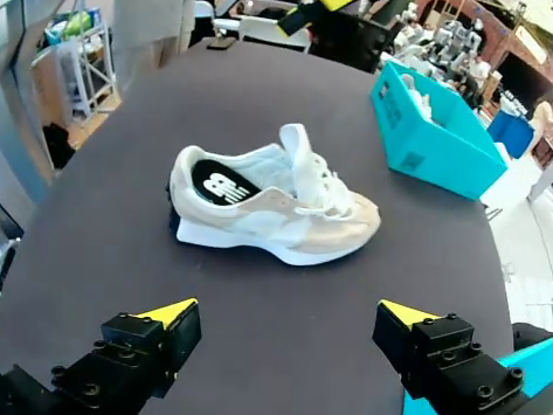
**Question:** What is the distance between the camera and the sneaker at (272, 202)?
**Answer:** Its depth is about 25.2 cm.

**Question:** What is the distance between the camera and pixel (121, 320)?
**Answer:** Its depth is about 6.7 cm.

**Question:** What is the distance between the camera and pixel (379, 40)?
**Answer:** Its depth is about 135.1 cm.

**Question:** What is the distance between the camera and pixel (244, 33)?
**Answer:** Its depth is about 120.6 cm.

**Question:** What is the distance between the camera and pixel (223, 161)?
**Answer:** Its depth is about 29.9 cm.

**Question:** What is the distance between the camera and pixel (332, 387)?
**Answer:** Its depth is about 23.6 cm.

